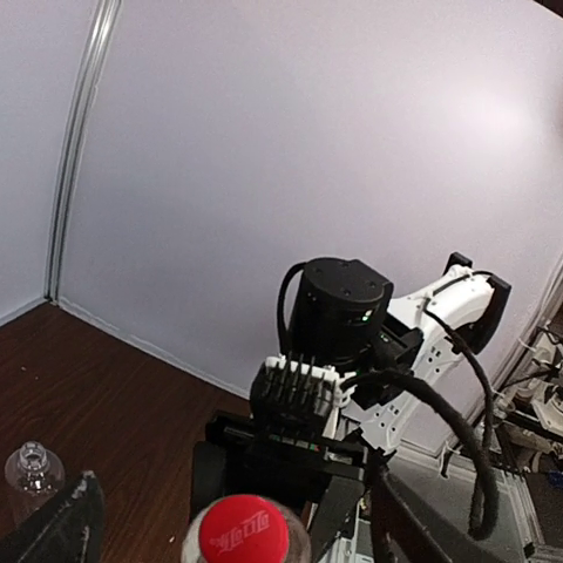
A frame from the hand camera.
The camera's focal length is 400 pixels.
[INFO] planar fingertip move to the red cap at 244,528: right by 0.4 centimetres, down by 8.5 centimetres
[INFO] lateral correction for the labelled bottle at 33,469: left by 20.8 centimetres
[INFO] the red cap at 244,528 forward offset from the fingertips along the tool axis: 4.2 centimetres
[INFO] the labelled bottle at 33,469 distance from viewpoint: 34.3 centimetres
